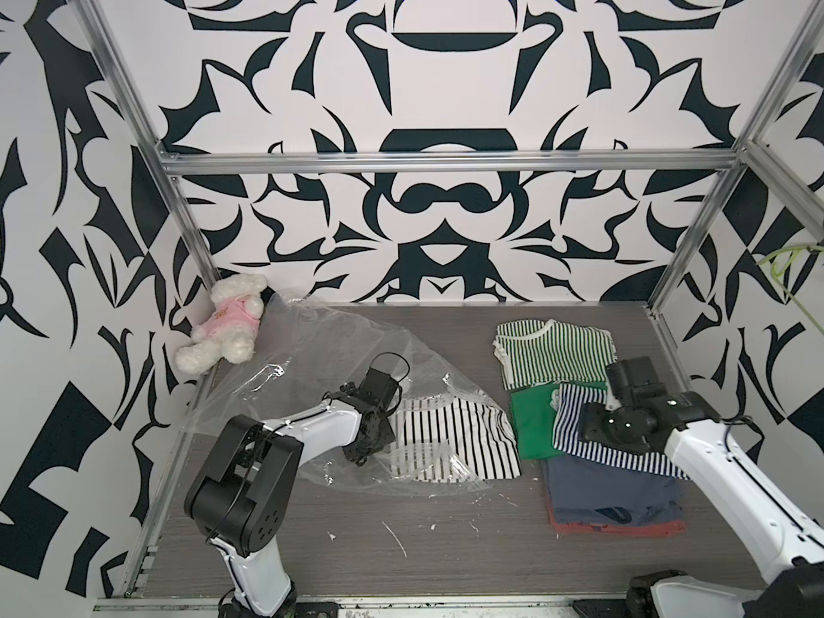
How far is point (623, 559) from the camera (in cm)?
82.1
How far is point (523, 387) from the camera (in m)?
1.04
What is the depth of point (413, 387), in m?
1.03
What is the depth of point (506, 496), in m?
0.90
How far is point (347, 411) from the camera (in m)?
0.66
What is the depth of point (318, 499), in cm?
89.3
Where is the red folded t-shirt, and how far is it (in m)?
(672, 529), 0.830 m
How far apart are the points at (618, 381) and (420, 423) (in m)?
0.46
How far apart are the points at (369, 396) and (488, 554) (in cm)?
36.7
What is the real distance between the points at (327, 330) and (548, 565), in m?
0.73
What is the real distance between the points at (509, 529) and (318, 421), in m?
0.46
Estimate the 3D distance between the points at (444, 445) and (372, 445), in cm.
13.4
